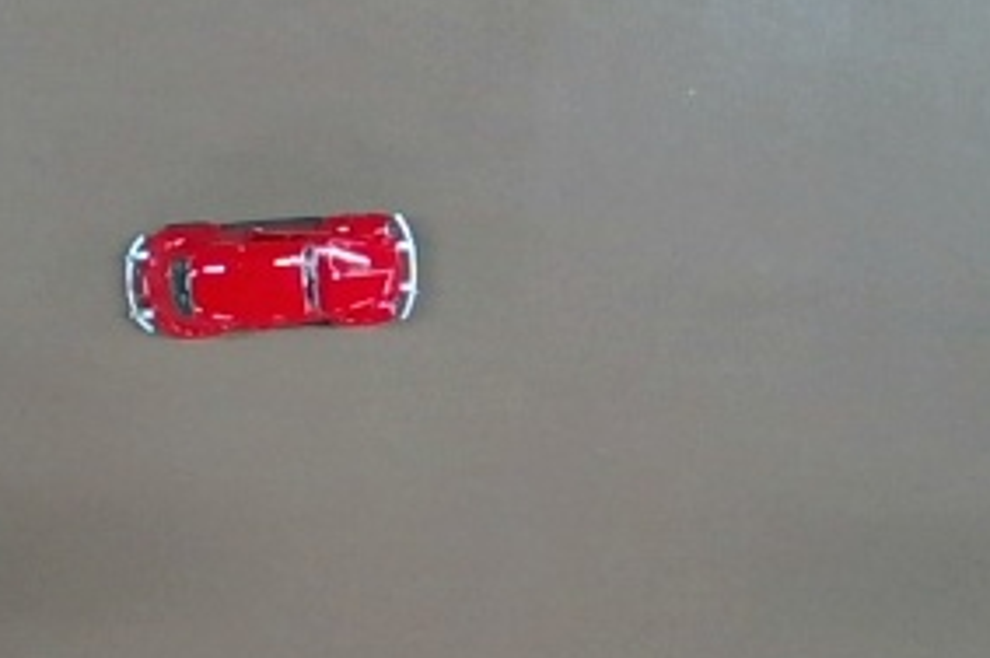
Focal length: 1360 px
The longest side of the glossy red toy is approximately 5 inches.
